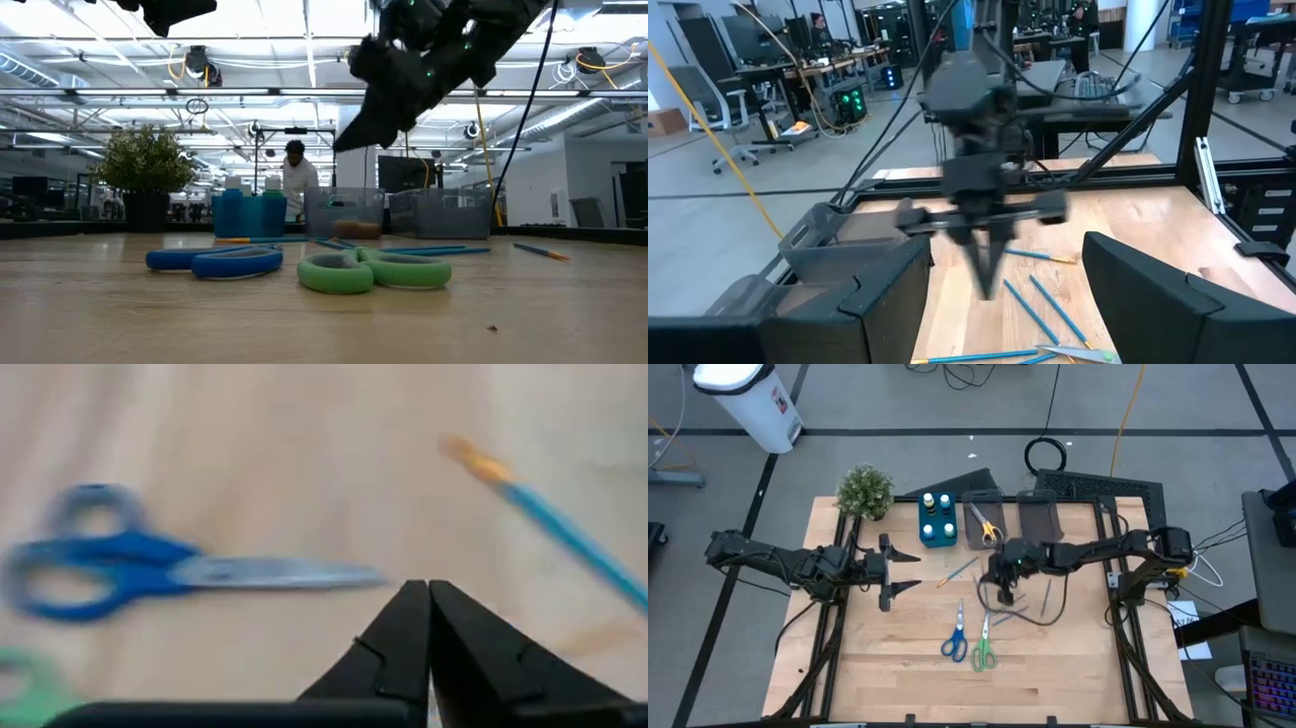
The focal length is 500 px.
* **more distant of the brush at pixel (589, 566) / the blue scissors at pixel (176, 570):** The blue scissors
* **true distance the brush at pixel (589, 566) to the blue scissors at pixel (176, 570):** 0.198 m
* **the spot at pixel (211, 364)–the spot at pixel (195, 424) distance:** 0.054 m
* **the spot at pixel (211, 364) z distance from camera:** 0.335 m
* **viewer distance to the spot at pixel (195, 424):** 0.309 m
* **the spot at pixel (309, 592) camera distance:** 0.240 m
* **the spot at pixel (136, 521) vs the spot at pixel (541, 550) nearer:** The spot at pixel (541, 550)
